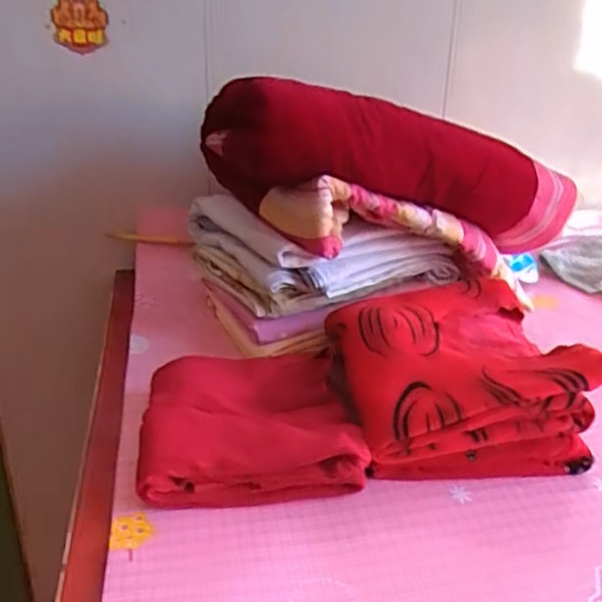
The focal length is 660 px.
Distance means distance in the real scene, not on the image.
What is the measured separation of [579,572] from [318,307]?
16.07 inches

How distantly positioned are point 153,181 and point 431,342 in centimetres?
59.0

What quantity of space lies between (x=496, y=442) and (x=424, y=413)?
0.249ft

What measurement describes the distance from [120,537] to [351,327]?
324mm

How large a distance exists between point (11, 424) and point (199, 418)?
46.37 inches

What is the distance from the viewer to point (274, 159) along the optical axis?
860mm

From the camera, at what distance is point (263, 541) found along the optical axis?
556mm

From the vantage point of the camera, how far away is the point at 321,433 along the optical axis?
2.015 ft

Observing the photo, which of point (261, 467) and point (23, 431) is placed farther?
point (23, 431)

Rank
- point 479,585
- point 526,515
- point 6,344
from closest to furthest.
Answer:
point 479,585 < point 526,515 < point 6,344

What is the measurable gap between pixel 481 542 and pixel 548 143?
87.8cm

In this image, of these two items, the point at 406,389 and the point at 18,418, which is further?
the point at 18,418

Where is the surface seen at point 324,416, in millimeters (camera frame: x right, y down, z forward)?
(23, 114, 651)

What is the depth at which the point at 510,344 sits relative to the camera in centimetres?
68.5

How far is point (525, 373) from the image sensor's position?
1.976 ft

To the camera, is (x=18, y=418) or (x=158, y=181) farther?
(x=18, y=418)

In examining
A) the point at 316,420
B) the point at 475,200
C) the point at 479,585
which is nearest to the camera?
the point at 479,585

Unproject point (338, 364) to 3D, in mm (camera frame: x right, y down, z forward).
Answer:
(48, 81, 841)

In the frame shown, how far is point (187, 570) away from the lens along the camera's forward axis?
0.523 m

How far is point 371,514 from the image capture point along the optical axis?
0.584 meters

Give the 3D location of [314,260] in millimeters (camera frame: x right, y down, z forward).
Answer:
(15, -48, 764)

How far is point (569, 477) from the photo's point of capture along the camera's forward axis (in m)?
0.622

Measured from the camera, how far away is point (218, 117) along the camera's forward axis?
0.899m
